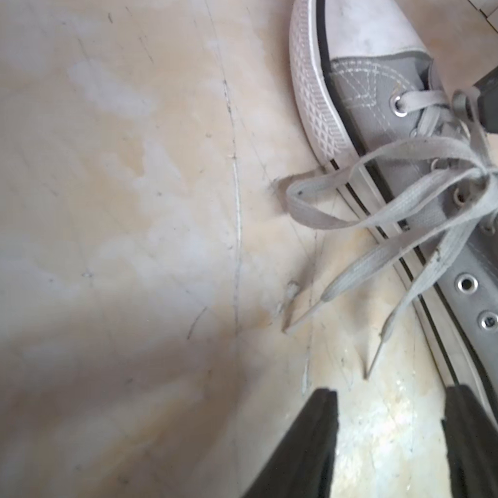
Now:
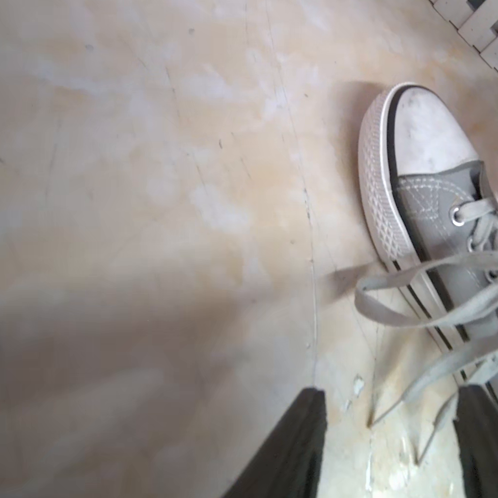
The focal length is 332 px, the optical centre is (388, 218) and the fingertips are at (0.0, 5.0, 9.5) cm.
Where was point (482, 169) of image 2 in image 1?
[431, 65]
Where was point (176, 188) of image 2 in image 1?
[48, 60]
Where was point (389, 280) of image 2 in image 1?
[327, 182]
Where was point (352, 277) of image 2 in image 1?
[285, 179]
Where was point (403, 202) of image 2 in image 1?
[337, 89]
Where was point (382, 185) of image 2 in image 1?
[313, 72]
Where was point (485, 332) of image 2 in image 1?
[426, 223]
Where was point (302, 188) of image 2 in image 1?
[221, 79]
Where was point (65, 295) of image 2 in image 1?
out of view
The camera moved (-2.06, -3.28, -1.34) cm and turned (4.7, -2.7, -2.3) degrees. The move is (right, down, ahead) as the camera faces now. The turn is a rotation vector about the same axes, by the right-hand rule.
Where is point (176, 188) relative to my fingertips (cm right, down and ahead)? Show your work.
Same point in image 1: (48, 60)
Lens distortion: small
Corrected for the turn = (48, 60) rotated by (-4.7, 2.7, 2.3) degrees = (95, 86)
Parallax in y = 86 − 188 = -102 px
Pixels from centre = 86 − 218 = -132 px
Depth = (focal length × move down − pixels from centre × move ahead) ÷ parallax = (332 × (-3.28) − (-132) × (-1.34)) ÷ (-102) = (-1088.96 − 176.88) ÷ (-102) = -1265.84 ÷ (-102) = 12.4 cm
Right of the camera = (x − centre x) × depth ÷ focal length = (176 − 388) × 12.4 ÷ 332 = -7.9 cm
Down from the camera = (y − centre y) × depth ÷ focal length = (188 − 218) × 12.4 ÷ 332 = -1.1 cm
Offset = (right, down, depth) − fingertips = (-7.9, -1.1, 12.4) − (0.0, 5.0, 9.5) = (-7.9, -6.1, 2.9) cm
Would the fingertips close on that exact spot? no
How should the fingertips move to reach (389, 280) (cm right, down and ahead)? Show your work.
Same point in image 1: (327, 182)
Lens distortion: small, but non-square pixels can throw off triangulation
Estimated depth ≈ 16.1 cm
Right of the camera ≈ 0.0 cm
Down from the camera ≈ 2.8 cm
Offset = (right, down, depth) − fingertips = (0.0, 2.8, 16.1) − (0.0, 5.0, 9.5) = (0.0, -2.2, 6.6) cm
Would the fingertips close on that exact spot? no
